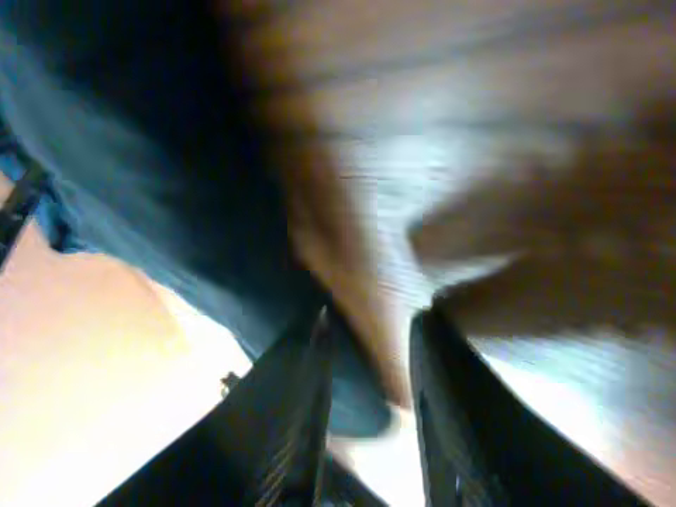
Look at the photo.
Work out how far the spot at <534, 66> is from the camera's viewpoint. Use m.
Approx. 0.043 metres
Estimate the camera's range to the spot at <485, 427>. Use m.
Approx. 0.059 metres
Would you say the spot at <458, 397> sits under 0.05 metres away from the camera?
No
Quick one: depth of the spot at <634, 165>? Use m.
Approx. 0.041 metres
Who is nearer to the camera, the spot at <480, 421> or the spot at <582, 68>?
The spot at <582, 68>
